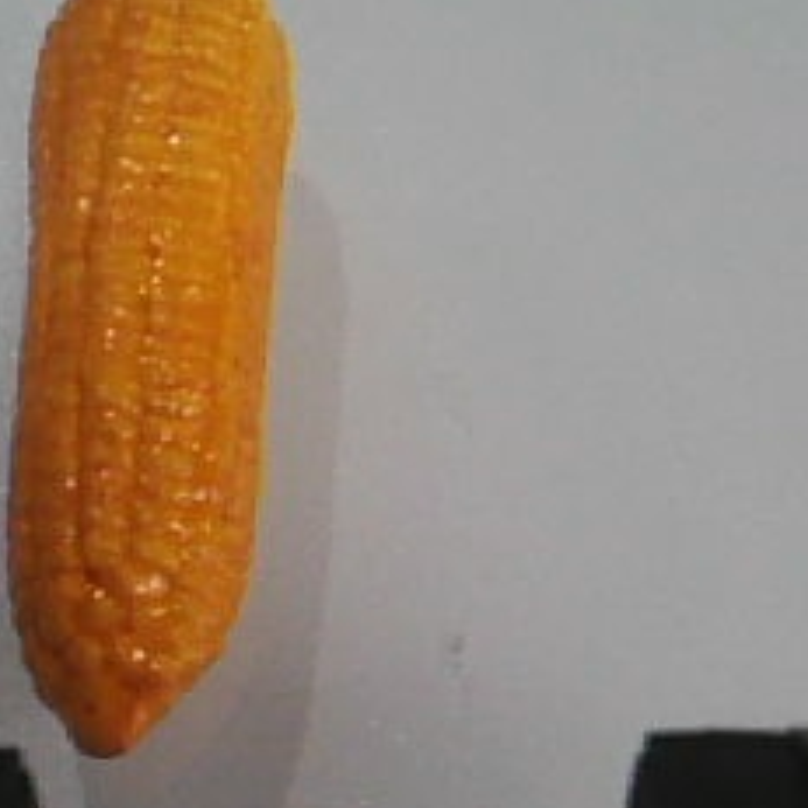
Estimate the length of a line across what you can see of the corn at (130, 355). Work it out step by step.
Real span ~ 3.8 cm
Edge pixels: (22, 349), (263, 364)
Span in the image = sqrt((263 - 22)**2 + (364 - 349)**2) = 241 px
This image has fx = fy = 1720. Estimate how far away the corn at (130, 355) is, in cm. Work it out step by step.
Depth = focal length * real span / span in the image = 1720 * 3.8 / 241 = 27.1 cm
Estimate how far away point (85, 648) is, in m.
0.26
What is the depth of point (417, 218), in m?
0.32
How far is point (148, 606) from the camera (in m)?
0.26
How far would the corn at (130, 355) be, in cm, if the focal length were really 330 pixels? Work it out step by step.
Depth = focal length * real span / span in the image = 330 * 3.8 / 241 = 5.2 cm
